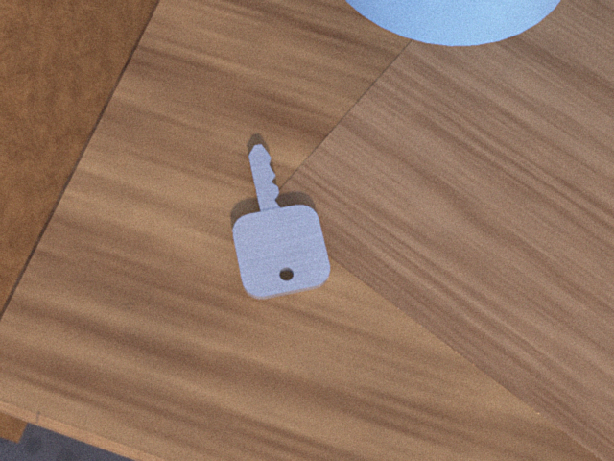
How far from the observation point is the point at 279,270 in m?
0.213

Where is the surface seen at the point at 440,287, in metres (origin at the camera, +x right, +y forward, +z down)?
(0.038, 0.216, 0.016)

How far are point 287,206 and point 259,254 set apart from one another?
18 mm

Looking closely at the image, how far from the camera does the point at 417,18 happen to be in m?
0.236

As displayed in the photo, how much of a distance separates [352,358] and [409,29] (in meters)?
0.106

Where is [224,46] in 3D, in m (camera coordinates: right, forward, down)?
(-0.026, 0.243, -0.059)

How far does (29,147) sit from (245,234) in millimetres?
492

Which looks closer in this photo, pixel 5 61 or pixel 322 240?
pixel 322 240

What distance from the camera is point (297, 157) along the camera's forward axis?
23.0cm

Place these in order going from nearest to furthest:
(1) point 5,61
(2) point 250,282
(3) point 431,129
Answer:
(2) point 250,282 < (3) point 431,129 < (1) point 5,61

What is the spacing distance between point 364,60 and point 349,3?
22 mm

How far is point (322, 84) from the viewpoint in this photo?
239mm

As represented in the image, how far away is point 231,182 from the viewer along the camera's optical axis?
226 millimetres

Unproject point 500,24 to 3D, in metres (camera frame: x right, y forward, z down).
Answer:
(0.060, 0.238, -0.064)

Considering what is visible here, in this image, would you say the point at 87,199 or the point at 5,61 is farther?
the point at 5,61

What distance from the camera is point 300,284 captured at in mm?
212

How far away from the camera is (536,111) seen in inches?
9.36

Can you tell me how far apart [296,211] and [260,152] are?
2.2 cm

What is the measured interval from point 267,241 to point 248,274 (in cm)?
1.1

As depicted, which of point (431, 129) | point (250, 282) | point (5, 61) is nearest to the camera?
point (250, 282)

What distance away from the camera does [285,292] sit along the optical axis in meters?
0.211

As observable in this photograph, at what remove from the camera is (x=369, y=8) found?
24.4cm

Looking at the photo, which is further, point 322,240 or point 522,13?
point 522,13
